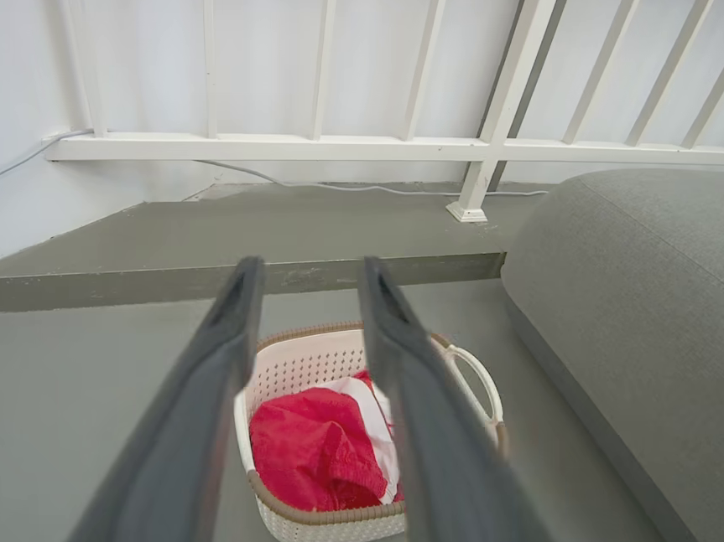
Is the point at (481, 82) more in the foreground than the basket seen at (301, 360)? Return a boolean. False
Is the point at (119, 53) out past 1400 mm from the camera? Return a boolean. False
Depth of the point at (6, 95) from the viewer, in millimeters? 500 mm.
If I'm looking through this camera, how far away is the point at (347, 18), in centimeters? 86.8 cm.
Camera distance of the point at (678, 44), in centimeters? 92.1 cm.
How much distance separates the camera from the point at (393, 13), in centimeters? 89.4 cm.
